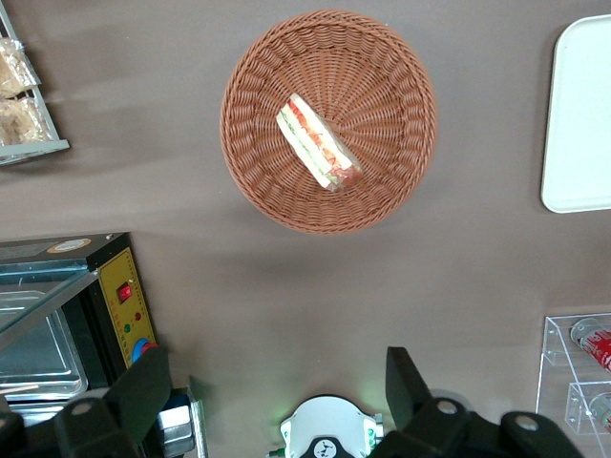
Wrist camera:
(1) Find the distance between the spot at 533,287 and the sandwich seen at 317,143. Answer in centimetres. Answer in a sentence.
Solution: The distance is about 44.7 cm.
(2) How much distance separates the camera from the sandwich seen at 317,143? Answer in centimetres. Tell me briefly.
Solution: Somewhere near 46.3 cm.
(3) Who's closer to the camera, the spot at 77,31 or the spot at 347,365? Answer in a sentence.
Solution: The spot at 77,31 is nearer.
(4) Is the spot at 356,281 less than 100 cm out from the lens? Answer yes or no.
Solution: Yes.
